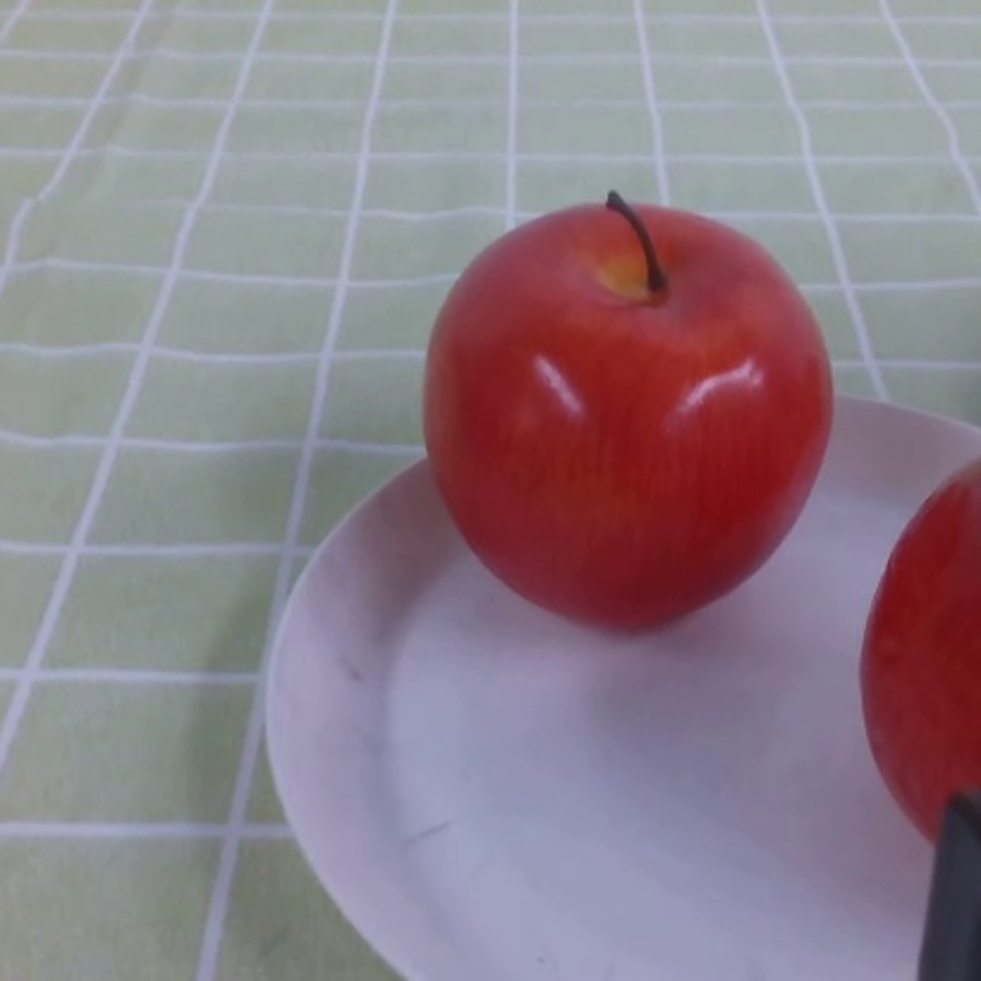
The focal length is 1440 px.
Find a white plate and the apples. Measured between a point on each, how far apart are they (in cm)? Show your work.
White plate: pixel (551, 888), depth ≈ 25.6 cm
Apples: pixel (628, 415), depth ≈ 25.4 cm
Offset across the image ≈ 8.5 cm
Depth offset = 25.6 - 25.4 = 0.2 cm
Total distance = sqrt(offset across the image^2 + depth offset^2) = sqrt(8.5^2 + 0.2^2) = 8.5 cm
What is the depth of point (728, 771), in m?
0.28
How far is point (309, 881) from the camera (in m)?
0.26
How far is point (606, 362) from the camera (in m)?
0.26
